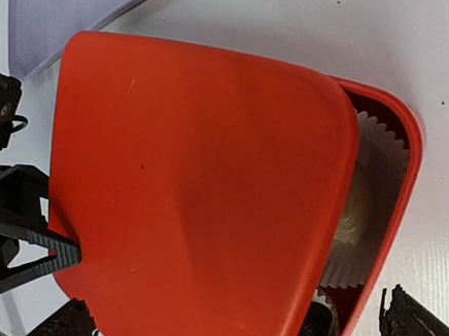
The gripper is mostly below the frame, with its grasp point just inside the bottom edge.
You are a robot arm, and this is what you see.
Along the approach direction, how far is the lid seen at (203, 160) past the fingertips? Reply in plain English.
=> The remaining forward travel before the fingers are even with the lid seen at (203, 160) is 0.062 metres.
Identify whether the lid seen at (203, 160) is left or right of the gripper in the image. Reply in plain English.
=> Relative to my fingers, the lid seen at (203, 160) is on my left.
